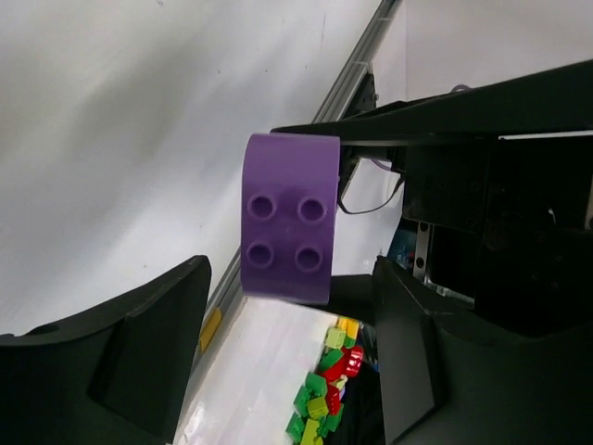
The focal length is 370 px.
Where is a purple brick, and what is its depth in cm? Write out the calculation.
Location: (291, 171)
Edge pixels: (283, 299), (293, 134)
Size in the image = sqrt((293 - 283)**2 + (299 - 134)**2) = 165 px
Actual size ~ 5.8 cm
Depth = focal length * actual size / size in the image = 370 * 5.8 / 165 = 13.0 cm
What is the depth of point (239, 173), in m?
0.314
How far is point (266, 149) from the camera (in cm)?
12.3
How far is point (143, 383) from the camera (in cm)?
8.8
